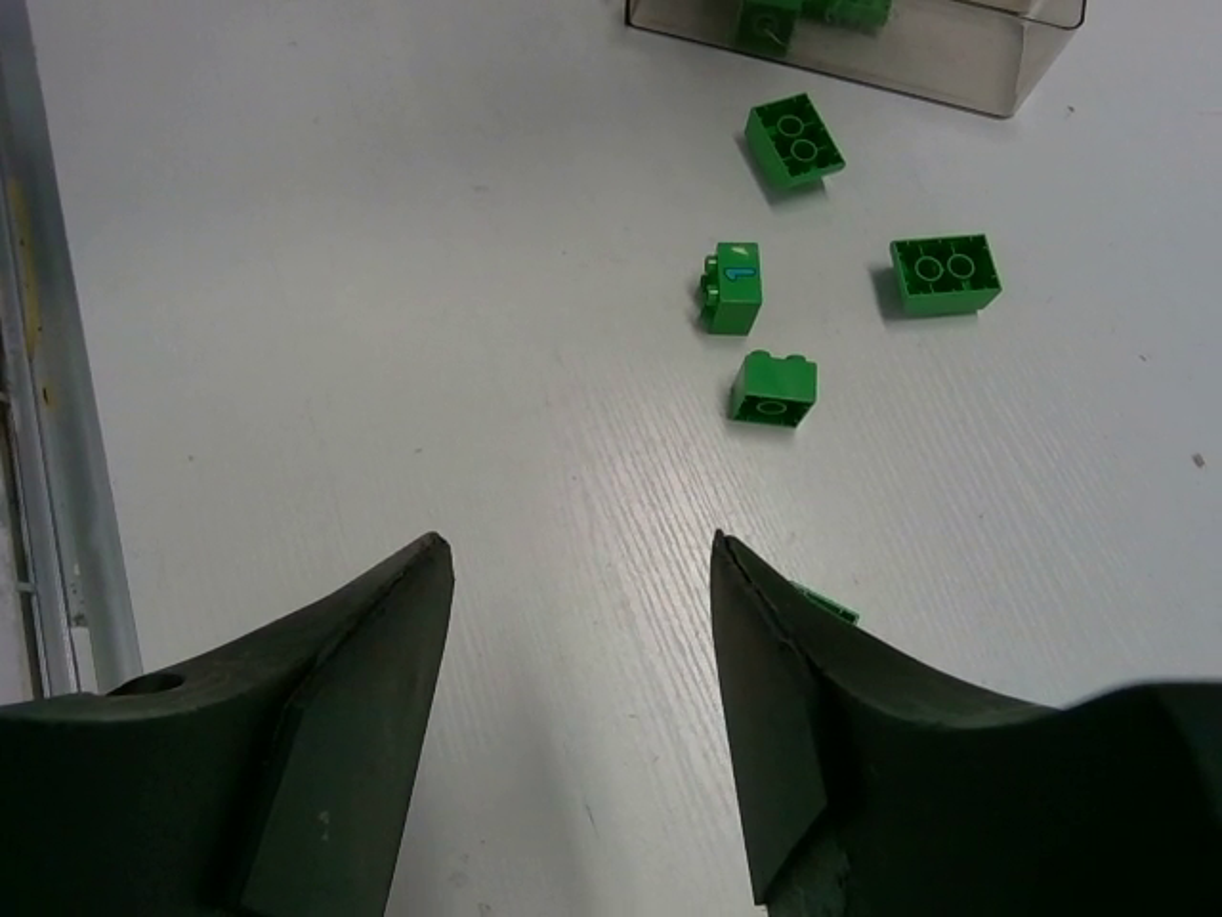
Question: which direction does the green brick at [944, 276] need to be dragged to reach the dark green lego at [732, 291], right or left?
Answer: left

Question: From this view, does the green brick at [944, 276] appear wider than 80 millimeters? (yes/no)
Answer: no

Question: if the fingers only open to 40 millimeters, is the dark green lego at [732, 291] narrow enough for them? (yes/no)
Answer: yes

